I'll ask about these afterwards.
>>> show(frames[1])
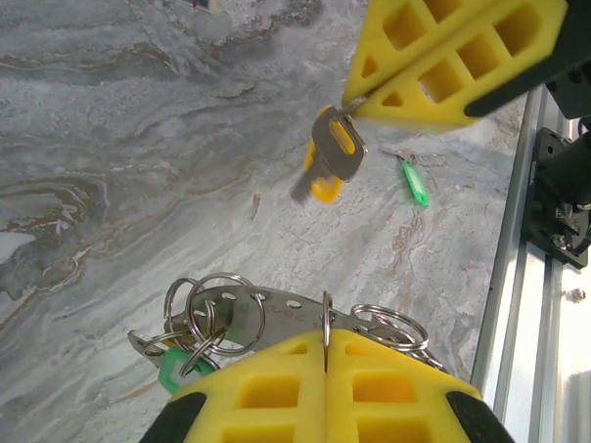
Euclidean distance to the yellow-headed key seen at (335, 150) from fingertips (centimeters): 7.0
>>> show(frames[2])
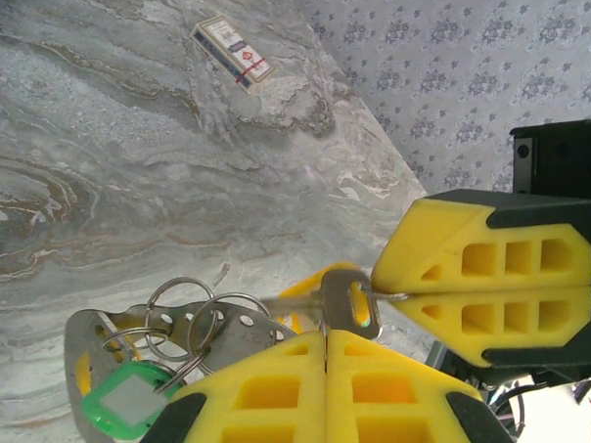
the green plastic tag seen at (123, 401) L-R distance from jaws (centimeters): 6.3 to the left
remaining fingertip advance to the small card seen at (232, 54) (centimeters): 38.8
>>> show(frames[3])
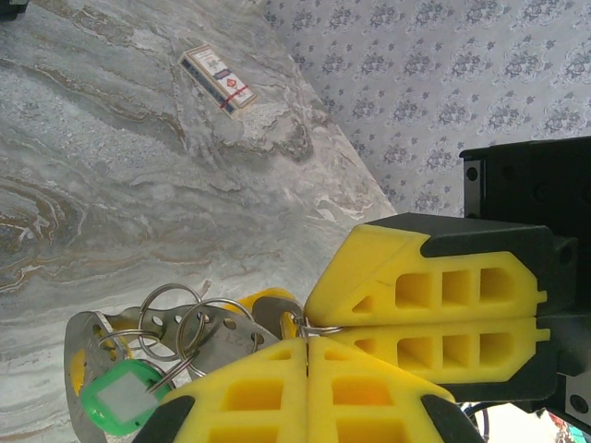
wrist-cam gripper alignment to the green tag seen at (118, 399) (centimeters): 6.3 to the left / 3.5 down
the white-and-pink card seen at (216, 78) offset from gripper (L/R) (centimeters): 10.4 to the left
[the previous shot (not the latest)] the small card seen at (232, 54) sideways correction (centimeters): 10.1 to the left
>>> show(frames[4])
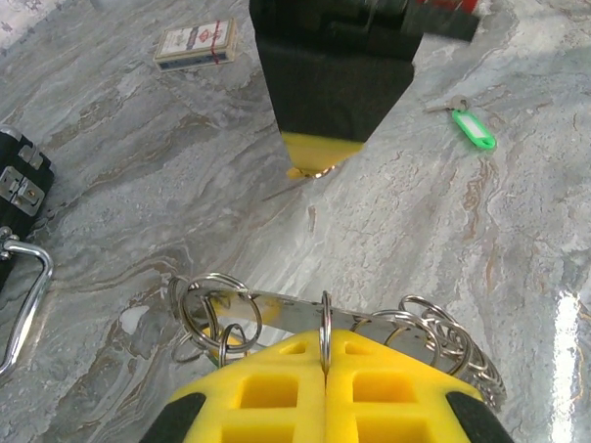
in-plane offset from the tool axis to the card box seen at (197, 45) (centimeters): 14.0 to the left / 5.3 up
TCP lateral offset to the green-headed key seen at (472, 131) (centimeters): 12.1 to the right
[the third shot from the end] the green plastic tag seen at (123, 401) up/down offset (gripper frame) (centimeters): 3.5 down
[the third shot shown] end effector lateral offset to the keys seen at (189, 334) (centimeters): 3.8 to the left
